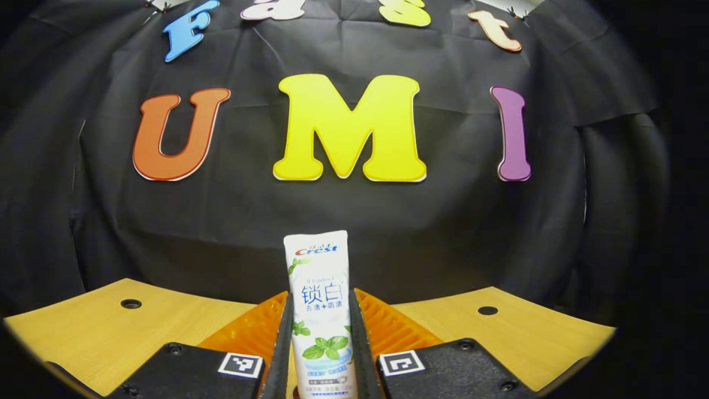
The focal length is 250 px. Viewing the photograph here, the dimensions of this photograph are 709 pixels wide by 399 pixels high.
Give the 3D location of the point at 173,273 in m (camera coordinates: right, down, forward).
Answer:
(-0.427, 0.210, 0.433)

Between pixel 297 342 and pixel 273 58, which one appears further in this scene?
pixel 273 58

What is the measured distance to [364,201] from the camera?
529 millimetres

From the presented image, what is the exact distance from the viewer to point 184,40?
0.466m

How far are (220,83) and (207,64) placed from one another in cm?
10.7

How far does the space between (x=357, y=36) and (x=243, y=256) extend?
72.9cm

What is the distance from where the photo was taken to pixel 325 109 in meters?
0.520

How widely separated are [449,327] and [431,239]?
24.3 centimetres

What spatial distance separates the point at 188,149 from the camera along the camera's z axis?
462 mm

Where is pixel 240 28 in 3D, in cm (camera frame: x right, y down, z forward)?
(-33.0, -60.6, 50.1)

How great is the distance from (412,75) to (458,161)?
289mm

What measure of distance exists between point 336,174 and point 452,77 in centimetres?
48.3

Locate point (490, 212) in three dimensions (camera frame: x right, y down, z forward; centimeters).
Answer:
(35.3, 3.9, 55.2)

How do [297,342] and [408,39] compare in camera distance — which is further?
[408,39]

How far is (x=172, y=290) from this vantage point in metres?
0.428

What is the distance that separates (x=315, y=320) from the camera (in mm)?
113

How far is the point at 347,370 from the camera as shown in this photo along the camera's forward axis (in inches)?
3.83

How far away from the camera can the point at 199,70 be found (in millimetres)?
479

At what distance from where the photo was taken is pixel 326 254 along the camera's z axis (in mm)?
137

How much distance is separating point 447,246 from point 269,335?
54.5 cm
